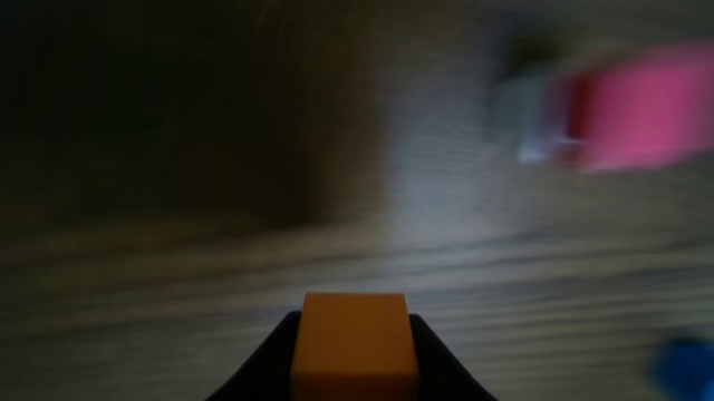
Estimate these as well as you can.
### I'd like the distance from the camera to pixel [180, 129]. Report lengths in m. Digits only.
0.136

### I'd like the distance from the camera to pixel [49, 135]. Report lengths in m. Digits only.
0.132

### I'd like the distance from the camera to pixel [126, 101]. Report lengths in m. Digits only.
0.131

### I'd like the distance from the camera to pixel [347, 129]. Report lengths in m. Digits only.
0.142

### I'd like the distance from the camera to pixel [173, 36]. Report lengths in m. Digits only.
0.127

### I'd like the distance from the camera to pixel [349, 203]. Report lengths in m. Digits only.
0.150

